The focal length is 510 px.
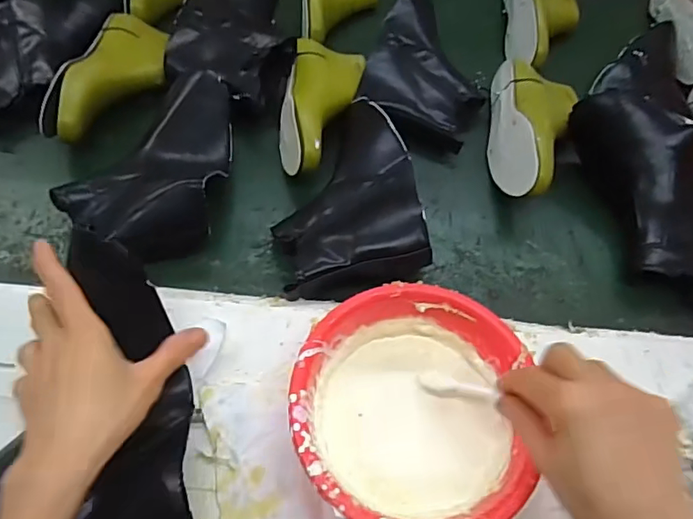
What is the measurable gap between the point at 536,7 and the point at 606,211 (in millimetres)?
336

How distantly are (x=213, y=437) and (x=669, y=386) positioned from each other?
16.39 inches

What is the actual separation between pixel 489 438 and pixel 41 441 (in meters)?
0.32

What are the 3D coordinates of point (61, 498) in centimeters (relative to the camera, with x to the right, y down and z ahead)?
(-16.2, 13.6, 29.1)

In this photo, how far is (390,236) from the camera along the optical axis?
0.51 m

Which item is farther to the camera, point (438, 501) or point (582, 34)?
point (582, 34)

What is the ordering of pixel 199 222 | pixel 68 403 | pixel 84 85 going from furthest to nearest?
pixel 84 85 > pixel 199 222 > pixel 68 403

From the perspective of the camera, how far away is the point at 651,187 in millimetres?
603

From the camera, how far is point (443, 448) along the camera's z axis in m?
0.42

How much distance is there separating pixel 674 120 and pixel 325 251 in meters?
0.43

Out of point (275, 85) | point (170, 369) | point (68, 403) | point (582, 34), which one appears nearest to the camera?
point (68, 403)

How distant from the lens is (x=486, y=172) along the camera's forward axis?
665mm

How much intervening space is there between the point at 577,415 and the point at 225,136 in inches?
19.72

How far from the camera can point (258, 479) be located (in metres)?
0.41

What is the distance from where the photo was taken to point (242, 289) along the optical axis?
547 millimetres

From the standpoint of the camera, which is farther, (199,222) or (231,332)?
(199,222)

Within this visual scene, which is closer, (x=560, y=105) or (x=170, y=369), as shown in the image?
(x=170, y=369)

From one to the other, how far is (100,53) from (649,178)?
697mm

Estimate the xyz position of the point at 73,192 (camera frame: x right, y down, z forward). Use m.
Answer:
(-0.294, -0.072, 0.553)

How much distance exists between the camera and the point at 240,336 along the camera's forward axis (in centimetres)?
48.0

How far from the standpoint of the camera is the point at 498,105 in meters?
0.70

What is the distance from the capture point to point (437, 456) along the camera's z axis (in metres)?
0.41

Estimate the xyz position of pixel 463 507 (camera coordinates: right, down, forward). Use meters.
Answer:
(0.088, 0.187, 0.387)
